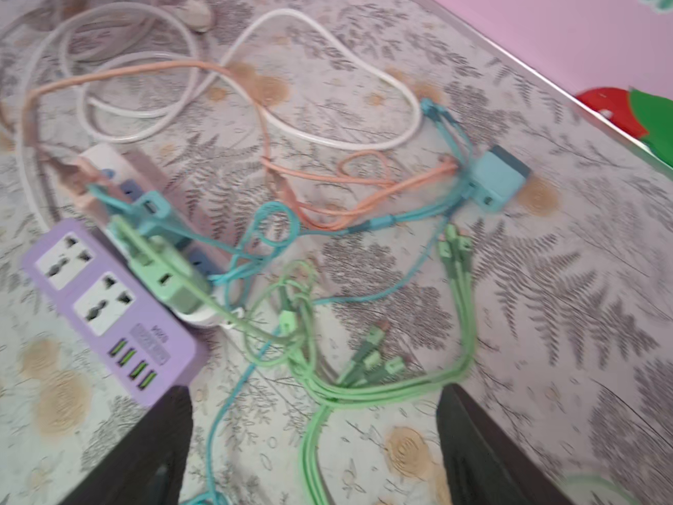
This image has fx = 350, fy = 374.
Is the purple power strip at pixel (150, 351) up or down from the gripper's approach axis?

down

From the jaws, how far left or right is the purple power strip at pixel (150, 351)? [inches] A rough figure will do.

4 in left

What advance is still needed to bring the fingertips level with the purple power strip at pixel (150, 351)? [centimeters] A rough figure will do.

11 cm

